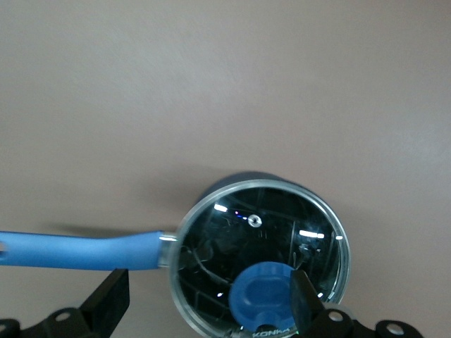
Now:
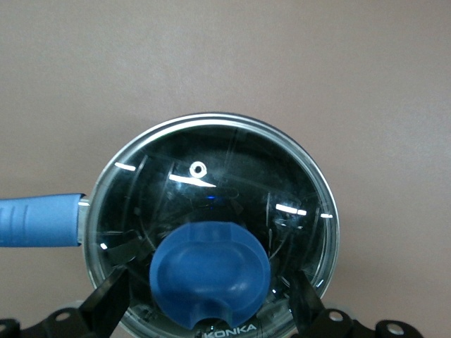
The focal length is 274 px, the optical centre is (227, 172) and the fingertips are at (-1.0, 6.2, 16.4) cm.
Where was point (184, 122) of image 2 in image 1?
[238, 184]
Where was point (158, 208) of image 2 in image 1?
[223, 244]
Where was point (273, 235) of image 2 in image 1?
[297, 257]
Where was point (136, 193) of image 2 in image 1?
[204, 233]
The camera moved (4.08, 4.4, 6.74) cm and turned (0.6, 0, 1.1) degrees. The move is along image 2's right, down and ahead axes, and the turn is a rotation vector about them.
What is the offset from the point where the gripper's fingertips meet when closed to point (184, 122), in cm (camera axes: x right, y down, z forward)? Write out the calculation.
Match in image 1: (238, 184)
Lens distortion: small
With the camera's turn undone = (238, 184) rotated by (-0.6, 0, -1.1) degrees = (238, 187)
Disparity in y = 187 - 122 = 65 px
Pixels from centre = 187 - 172 = 15 px
Depth = (focal length * move down - pixels from centre * move ahead) / disparity = (274 * 4.4 - 15 * 6.74) / 65 = (1205.6 - 101.1) / 65 = 1104.5 / 65 = 17.0 cm
Right of the camera = (x - centre x) * depth / focal length = (184 - 227) * 17.0 / 274 = -2.7 cm
Down from the camera = (y - centre y) * depth / focal length = (122 - 172) * 17.0 / 274 = -3.1 cm
From the fingertips = (right, down, depth) - fingertips = (-2.7, -3.1, 17.0) - (-1.0, 6.2, 16.4) = (-1.7, -9.3, 0.6) cm
Between the fingers? no
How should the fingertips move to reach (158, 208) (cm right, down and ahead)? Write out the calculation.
Match in image 1: (223, 244)
Lens distortion: small
With the camera's turn undone = (223, 244) rotated by (-0.6, 0, -1.1) degrees = (224, 247)
Disparity in x = 224 - 158 = 66 px
Pixels from centre = 224 - 227 = -3 px
Depth = (focal length * move right - pixels from centre * move ahead) / disparity = (274 * 4.08 - (-3) * 6.74) / 66 = (1117.92 - (-20.22)) / 66 = 1138.14 / 66 = 17.2 cm
Right of the camera = (x - centre x) * depth / focal length = (158 - 227) * 17.2 / 274 = -4.3 cm
Down from the camera = (y - centre y) * depth / focal length = (208 - 172) * 17.2 / 274 = 2.3 cm
From the fingertips = (right, down, depth) - fingertips = (-4.3, 2.3, 17.2) - (-1.0, 6.2, 16.4) = (-3.3, -3.9, 0.8) cm
Between the fingers? no
